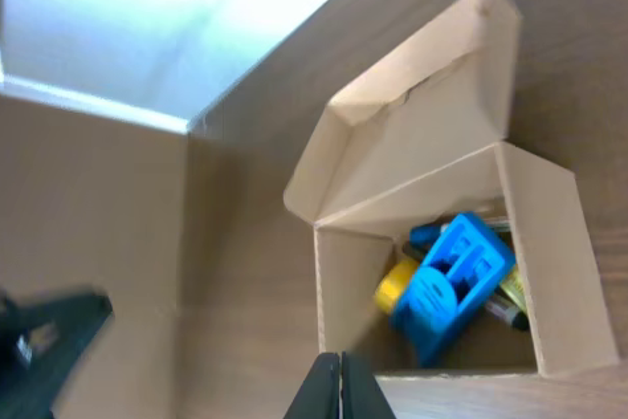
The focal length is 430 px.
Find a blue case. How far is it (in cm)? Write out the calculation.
Position in the image: (468, 263)
Edges: (419, 268), (475, 312)
Apparent size = √((475 − 419)² + (312 − 268)²) = 71 px
Real size ≈ 5.5 cm
Distance from the camera = focal length × real size / apparent size = 430 × 5.5 / 71 = 33.3 cm
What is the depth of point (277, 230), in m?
0.640
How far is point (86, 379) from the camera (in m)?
0.827
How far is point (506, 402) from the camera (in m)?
0.332
